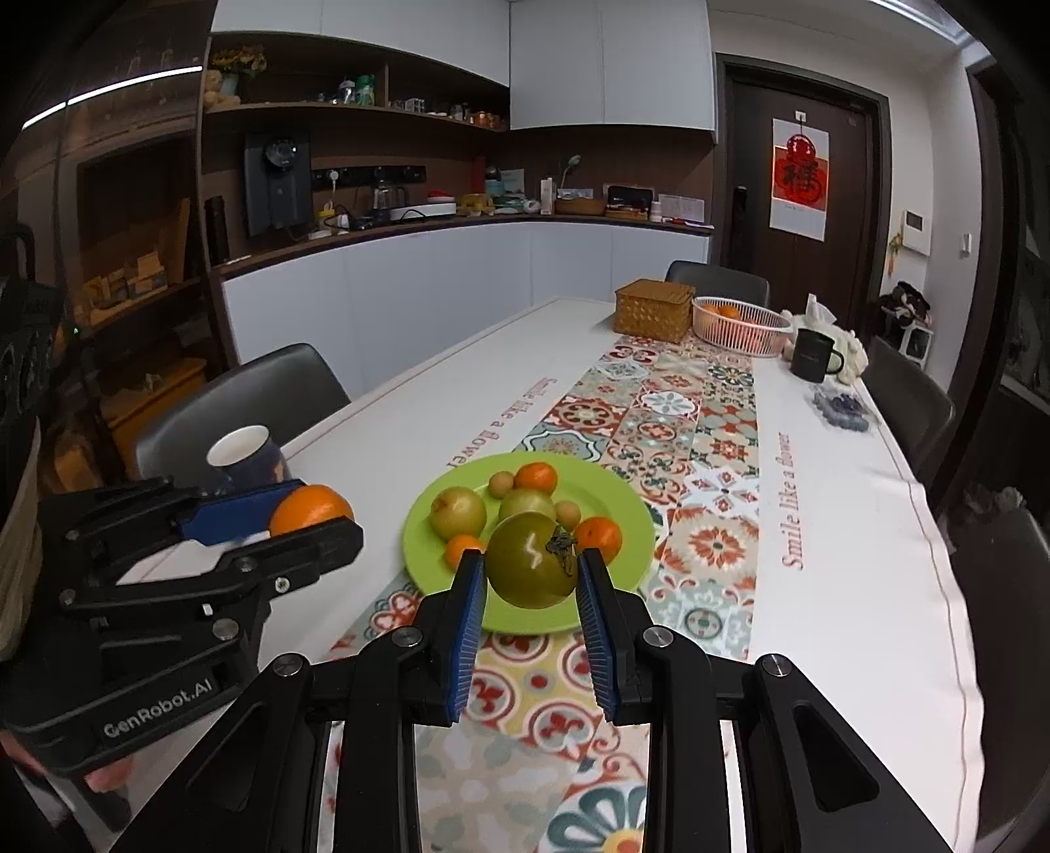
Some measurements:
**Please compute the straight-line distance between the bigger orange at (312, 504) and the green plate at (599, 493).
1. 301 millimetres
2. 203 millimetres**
1

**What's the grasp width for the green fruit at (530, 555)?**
27 millimetres.

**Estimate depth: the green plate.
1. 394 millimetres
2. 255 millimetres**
1

